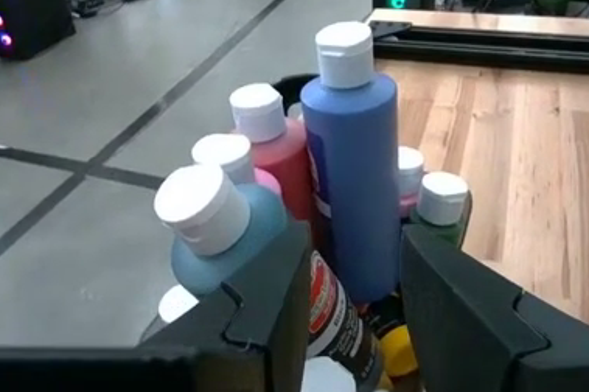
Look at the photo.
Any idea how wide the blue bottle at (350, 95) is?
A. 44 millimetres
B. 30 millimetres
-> A
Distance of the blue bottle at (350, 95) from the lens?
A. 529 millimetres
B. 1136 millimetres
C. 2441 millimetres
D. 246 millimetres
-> D
